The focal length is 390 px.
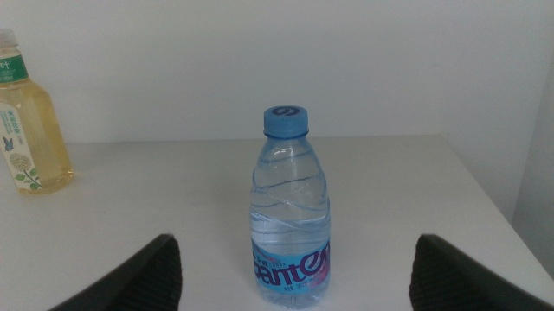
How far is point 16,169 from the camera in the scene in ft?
1.653

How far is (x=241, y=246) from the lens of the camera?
39.7cm

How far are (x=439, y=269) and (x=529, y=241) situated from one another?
65.4 centimetres

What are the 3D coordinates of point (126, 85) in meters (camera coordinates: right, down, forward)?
(-0.235, -0.110, 0.617)

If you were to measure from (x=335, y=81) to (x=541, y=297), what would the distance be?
1.255 feet

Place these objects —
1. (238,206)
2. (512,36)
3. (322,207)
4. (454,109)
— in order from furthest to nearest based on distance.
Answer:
(454,109), (512,36), (238,206), (322,207)

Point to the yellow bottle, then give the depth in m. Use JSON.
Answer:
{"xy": [30, 122], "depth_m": 0.485}

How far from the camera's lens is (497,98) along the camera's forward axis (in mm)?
592

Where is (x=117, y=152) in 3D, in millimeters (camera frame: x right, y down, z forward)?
(-252, -5, 622)

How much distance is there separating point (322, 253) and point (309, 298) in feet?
0.135

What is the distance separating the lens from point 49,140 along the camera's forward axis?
1.662ft

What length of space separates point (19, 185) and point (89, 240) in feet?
0.571

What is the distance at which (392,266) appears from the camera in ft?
1.175

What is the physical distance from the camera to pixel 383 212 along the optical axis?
17.32 inches

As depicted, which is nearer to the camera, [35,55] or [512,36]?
[512,36]

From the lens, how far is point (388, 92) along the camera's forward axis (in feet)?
1.966

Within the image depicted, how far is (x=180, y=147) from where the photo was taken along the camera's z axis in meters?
0.633

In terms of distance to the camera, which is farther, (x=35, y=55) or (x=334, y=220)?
(x=35, y=55)

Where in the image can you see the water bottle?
(293,207)
